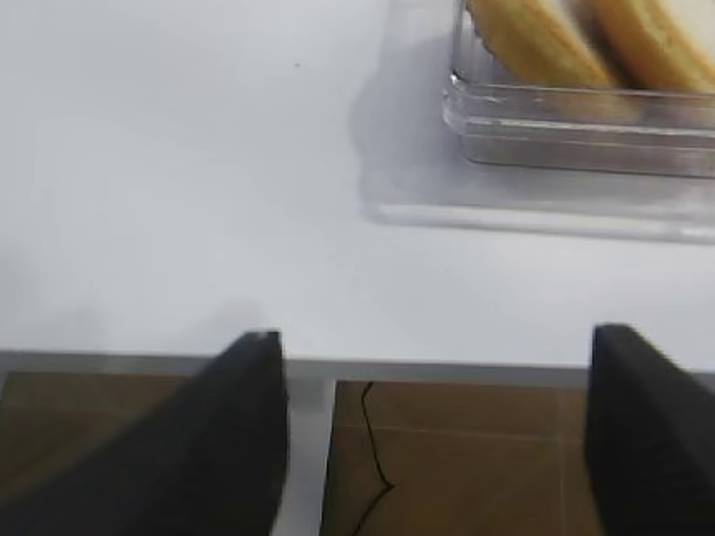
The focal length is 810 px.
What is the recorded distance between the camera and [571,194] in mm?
316

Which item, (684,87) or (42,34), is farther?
(42,34)

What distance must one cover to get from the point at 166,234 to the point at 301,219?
0.175 ft

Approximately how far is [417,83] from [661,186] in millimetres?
115

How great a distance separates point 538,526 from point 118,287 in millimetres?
830

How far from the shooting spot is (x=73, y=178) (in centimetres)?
35.1

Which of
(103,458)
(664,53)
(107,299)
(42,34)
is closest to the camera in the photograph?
(103,458)

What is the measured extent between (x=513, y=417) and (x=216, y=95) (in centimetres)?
82.2

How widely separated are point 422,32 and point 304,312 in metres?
0.154

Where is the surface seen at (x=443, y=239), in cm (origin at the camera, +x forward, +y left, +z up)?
(31.2, -3.3, 1.1)

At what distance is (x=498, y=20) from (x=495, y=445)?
2.829 feet

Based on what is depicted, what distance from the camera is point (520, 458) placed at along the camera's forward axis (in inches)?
41.82

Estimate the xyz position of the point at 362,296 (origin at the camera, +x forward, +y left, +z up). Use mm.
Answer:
(304, -2, -10)

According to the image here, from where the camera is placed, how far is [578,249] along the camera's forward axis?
0.995ft

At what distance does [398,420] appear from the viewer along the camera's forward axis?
44.13 inches

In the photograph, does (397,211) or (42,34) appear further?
(42,34)

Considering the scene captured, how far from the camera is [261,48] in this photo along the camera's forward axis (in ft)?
1.244

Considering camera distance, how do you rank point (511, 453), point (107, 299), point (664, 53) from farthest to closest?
point (511, 453)
point (107, 299)
point (664, 53)

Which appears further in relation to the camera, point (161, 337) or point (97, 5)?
point (97, 5)

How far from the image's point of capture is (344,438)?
1120 mm

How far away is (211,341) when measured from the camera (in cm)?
30.5

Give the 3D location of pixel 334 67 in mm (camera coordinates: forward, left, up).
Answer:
(369, 11, 91)

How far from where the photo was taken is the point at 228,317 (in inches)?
12.09
